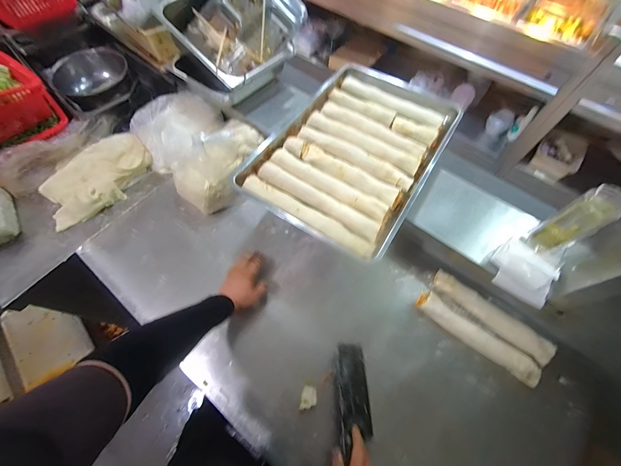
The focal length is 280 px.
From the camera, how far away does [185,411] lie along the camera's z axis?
130.9cm

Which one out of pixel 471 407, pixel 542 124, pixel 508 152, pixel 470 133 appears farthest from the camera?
pixel 470 133

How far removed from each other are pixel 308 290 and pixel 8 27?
138.8 centimetres

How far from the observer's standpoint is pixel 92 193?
0.792m

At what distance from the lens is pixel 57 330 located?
1399mm

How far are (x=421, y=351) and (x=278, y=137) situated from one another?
65.1 centimetres

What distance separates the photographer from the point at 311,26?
91.27 inches

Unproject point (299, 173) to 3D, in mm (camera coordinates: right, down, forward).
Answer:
(-28, -147, 685)

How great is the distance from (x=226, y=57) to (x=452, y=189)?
744mm

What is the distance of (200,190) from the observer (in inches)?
30.16

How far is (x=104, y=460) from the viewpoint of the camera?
114.6 cm

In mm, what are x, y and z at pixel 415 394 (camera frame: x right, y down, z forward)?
(240, 370, 631)

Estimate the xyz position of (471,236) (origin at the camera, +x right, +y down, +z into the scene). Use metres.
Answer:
(0.418, 0.009, 0.716)

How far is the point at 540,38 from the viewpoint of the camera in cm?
154.0

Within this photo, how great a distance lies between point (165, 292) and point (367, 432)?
57.7cm

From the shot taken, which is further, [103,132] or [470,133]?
[470,133]

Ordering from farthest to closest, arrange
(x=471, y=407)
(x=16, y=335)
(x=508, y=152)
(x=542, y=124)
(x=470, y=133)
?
(x=470, y=133) → (x=508, y=152) → (x=542, y=124) → (x=16, y=335) → (x=471, y=407)

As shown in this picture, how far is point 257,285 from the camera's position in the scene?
66.4 cm

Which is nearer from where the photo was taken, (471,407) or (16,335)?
(471,407)

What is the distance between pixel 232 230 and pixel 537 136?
72.74 inches

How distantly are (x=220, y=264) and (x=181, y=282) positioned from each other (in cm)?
11.0

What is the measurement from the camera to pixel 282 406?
23.80 inches
